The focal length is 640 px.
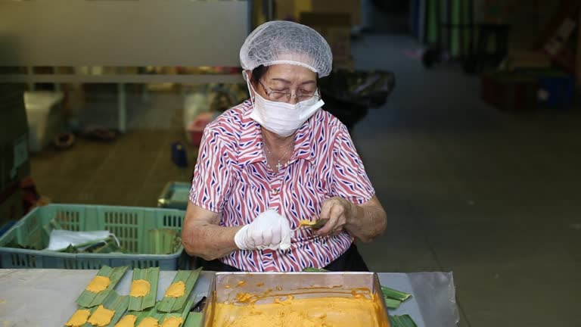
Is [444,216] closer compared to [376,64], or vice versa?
[444,216]

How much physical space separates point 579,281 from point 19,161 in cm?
323

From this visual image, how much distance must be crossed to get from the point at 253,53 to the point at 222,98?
3132mm

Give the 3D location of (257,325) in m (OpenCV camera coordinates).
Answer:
(-0.09, 0.43, 1.67)

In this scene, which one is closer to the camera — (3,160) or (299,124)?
(299,124)

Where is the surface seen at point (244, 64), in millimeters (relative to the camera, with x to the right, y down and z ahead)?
(-155, -333, 2148)

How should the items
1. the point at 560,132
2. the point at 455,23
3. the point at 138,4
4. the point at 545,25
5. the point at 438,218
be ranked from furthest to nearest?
the point at 455,23, the point at 545,25, the point at 560,132, the point at 438,218, the point at 138,4

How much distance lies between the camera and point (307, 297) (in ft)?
5.77

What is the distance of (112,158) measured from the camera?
18.4ft

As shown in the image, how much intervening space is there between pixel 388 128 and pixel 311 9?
1.55 m

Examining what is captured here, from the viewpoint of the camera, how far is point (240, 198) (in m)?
2.18

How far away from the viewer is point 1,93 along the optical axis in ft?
10.6

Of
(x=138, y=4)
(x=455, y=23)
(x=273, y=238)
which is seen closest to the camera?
(x=273, y=238)

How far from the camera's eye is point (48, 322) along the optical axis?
1651 mm

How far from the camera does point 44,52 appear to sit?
2.90 m

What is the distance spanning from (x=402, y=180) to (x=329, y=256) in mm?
3208

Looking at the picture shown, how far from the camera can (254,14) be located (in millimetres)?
3160

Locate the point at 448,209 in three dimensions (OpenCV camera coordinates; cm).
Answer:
(117, 34, 471)

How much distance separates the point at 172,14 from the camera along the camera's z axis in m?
2.88

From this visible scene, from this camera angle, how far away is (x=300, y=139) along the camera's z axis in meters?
2.23

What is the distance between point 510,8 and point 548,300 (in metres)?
7.57

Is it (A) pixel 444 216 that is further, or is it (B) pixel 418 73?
(B) pixel 418 73

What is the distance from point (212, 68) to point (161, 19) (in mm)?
400
